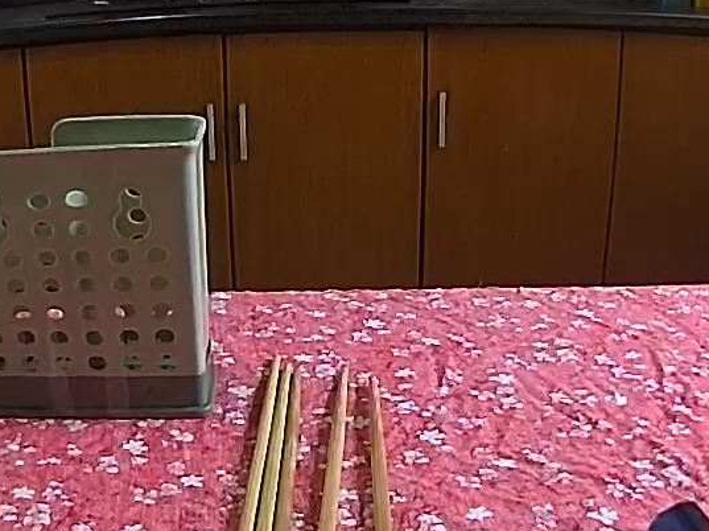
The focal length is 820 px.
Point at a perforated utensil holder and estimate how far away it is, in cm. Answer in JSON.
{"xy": [78, 245], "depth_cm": 37.5}
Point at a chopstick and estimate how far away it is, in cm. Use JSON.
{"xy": [342, 400], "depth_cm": 41.9}
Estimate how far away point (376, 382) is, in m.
0.446
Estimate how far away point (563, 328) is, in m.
0.507
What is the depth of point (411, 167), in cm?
157.4
